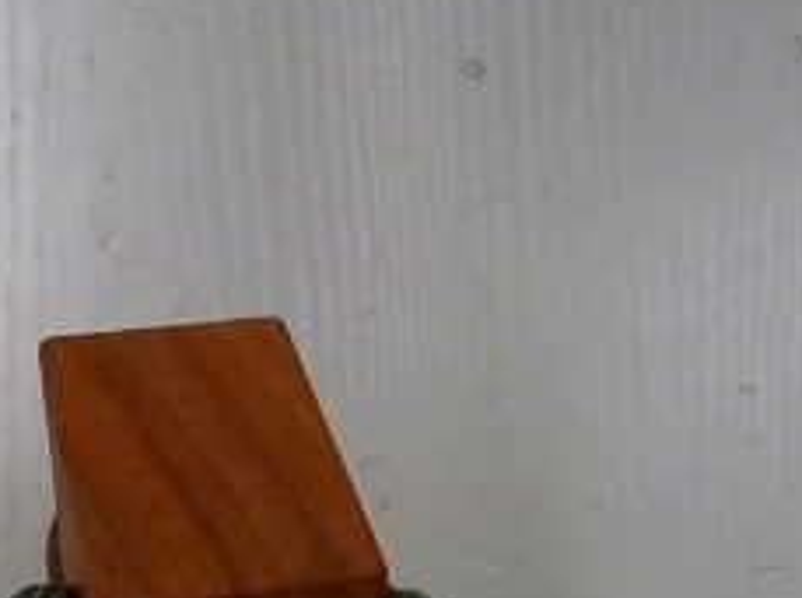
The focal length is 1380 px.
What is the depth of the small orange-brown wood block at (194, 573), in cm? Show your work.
Physical size ≈ 2.9 cm
Edge pixels: (78, 592), (375, 546)
Size in the image = √((375 − 78)² + (592 − 546)²) = 301 px
Distance = focal length × physical size / size in the image = 1380 × 2.9 / 301 = 13.3 cm
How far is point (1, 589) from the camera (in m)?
0.219
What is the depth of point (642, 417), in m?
0.231
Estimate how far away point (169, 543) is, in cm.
13.4
